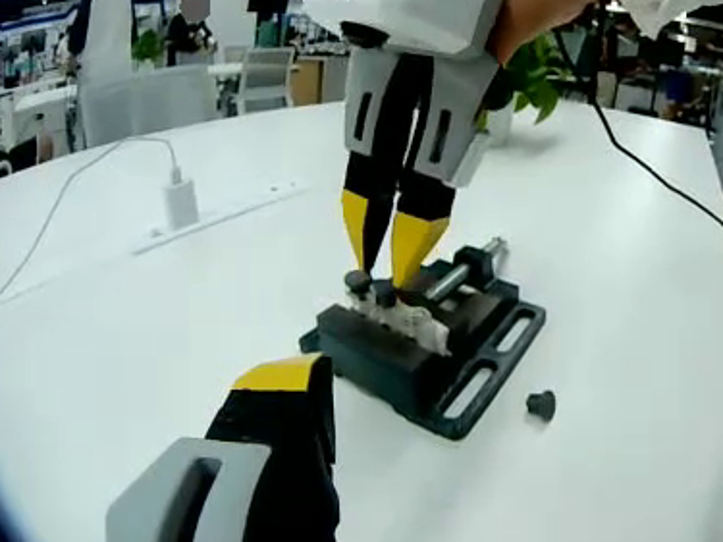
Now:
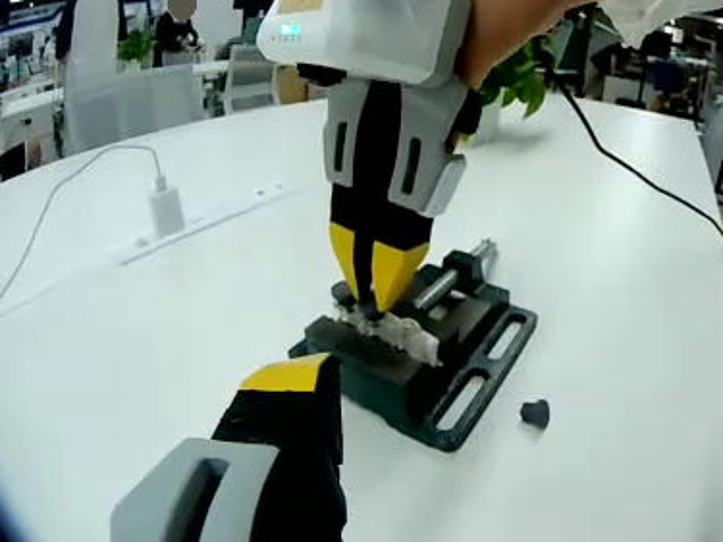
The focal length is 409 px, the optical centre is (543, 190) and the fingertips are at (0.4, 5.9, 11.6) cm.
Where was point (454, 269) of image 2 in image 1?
[465, 263]
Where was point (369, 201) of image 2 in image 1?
[391, 171]
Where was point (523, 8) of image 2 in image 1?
out of view
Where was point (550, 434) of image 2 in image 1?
[555, 426]
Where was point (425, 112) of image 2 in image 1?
[455, 85]
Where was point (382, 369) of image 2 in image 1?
[391, 356]
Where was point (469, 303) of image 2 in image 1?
[479, 297]
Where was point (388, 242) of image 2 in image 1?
[411, 211]
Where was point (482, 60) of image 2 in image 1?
[513, 38]
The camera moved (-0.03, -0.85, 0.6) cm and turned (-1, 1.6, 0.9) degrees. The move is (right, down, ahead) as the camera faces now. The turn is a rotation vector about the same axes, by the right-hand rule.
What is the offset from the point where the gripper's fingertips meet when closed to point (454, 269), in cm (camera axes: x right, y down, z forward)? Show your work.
Match in image 1: (465, 263)
Lens distortion: small
Corrected for the turn = (465, 263) rotated by (1, -1.6, -0.9) degrees = (454, 257)
Disparity in y = 257 − 269 = -12 px
Pixels from centre = 257 − 190 = 67 px
Depth = (focal length × move down − pixels from centre × move ahead) ÷ disparity = (409 × (-0.85) − 67 × 0.6) ÷ (-12) = (-347.65 − 40.2) ÷ (-12) = -387.85 ÷ (-12) = 32.3 cm
Right of the camera ≈ -7.3 cm
Down from the camera ≈ 6.4 cm
Offset = (right, down, depth) − fingertips = (-7.3, 6.4, 32.3) − (0.4, 5.9, 11.6) = (-7.7, 0.5, 20.7) cm
Between the fingers? no
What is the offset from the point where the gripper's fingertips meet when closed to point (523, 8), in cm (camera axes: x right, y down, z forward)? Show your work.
Match in image 1: out of view, so can't triangulate
Depth ≈ 17.7 cm
Right of the camera ≈ -0.9 cm
Down from the camera ≈ -8.5 cm
Offset = (right, down, depth) − fingertips = (-0.9, -8.5, 17.7) − (0.4, 5.9, 11.6) = (-1.3, -14.4, 6.1) cm
Between the fingers? no
